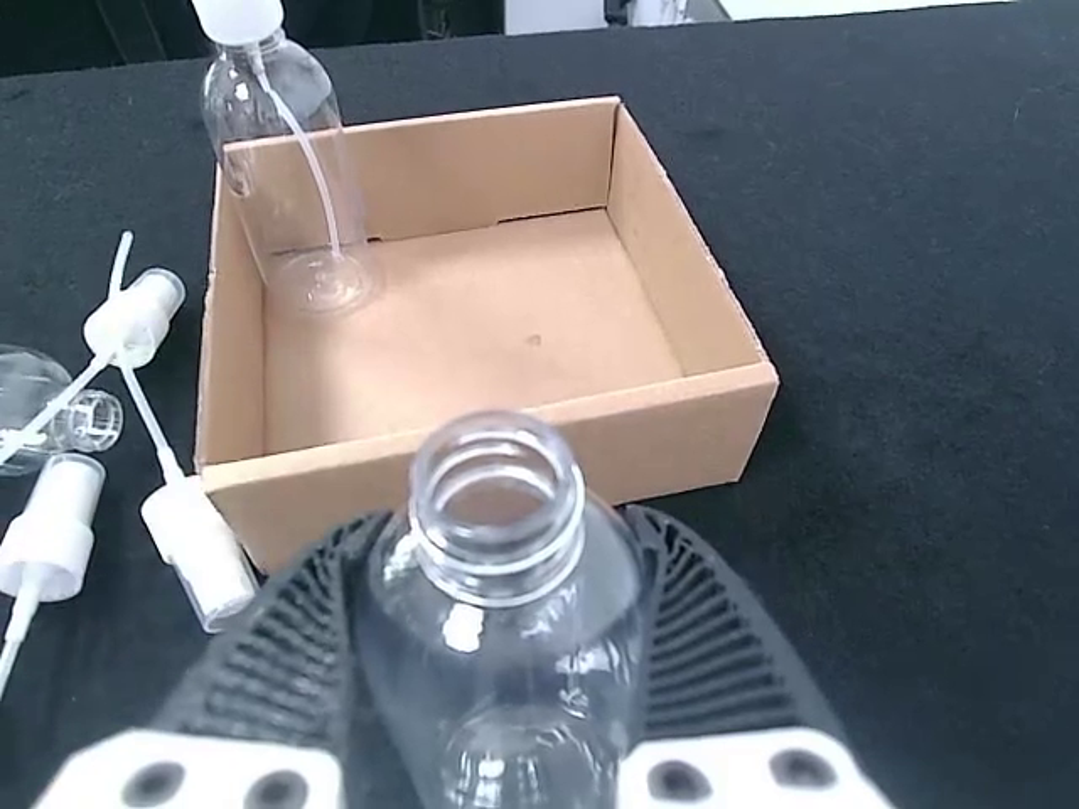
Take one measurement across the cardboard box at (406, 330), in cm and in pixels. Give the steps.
Physical size ≈ 14.7 cm
Edges: (201, 370), (719, 270)
Apparent size = √((719 − 201)² + (370 − 270)²) = 528 px
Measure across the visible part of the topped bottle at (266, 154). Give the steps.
Physical size ≈ 3.8 cm
Edges: (221, 167), (342, 135)
Apparent size = √((342 − 221)² + (167 − 135)²) = 125 px
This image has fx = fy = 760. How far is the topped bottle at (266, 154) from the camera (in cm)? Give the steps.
Depth = focal length × physical size / apparent size = 760 × 3.8 / 125 = 23.1 cm
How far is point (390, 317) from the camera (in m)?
0.277
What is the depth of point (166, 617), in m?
0.217
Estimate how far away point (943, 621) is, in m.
0.212
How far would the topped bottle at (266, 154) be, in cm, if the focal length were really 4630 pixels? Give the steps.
Depth = focal length × physical size / apparent size = 4630 × 3.8 / 125 = 140.8 cm
